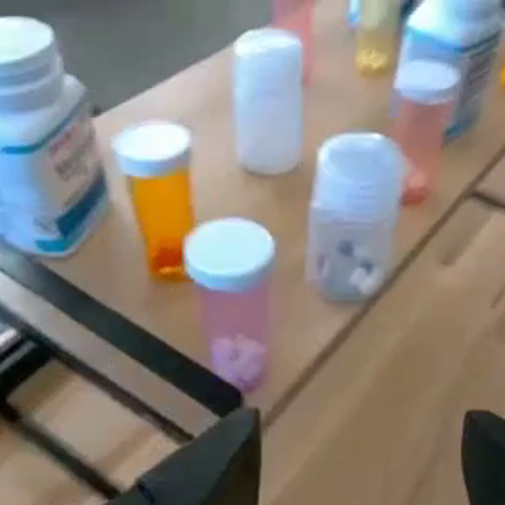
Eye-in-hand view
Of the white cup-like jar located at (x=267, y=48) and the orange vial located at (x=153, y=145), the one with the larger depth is the white cup-like jar.
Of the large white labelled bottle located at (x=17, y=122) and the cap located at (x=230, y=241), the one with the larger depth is the large white labelled bottle.
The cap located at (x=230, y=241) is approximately 2.6 cm in width.
